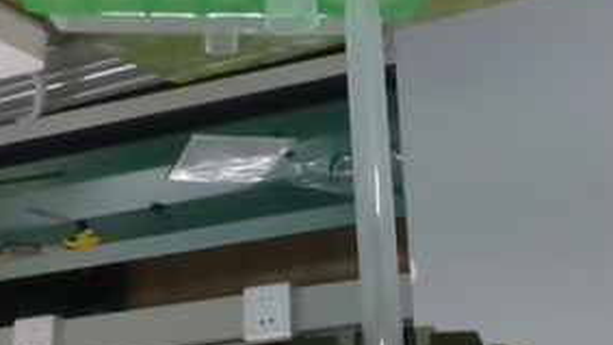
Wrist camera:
Of the spot at (42, 237) and the spot at (261, 53), the more remote from the camera is the spot at (42, 237).
Looking through the camera, the spot at (206, 170) is about 1345 millimetres away.
The depth gap between the spot at (118, 5) and the farther spot at (258, 274) is 2016 millimetres.
Relative to the camera, the spot at (520, 81) sits at a depth of 770 millimetres.
The image puts the spot at (583, 20) at a depth of 755 millimetres.
